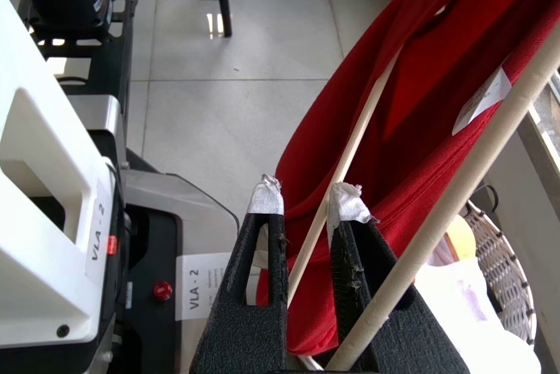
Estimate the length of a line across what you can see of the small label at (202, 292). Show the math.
Real span ≈ 9.9 cm
Opposite edges: (202, 317), (203, 254)
Span in the image = √((203 - 202)² + (317 - 254)²) = 63 px
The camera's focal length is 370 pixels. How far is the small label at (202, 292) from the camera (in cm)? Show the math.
Depth = focal length × real span / span in the image = 370 × 9.9 / 63 = 58.1 cm
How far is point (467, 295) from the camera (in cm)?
49.7
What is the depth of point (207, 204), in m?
0.651
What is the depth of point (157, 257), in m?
0.606
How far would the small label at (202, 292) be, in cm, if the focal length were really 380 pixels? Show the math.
Depth = focal length × real span / span in the image = 380 × 9.9 / 63 = 59.7 cm
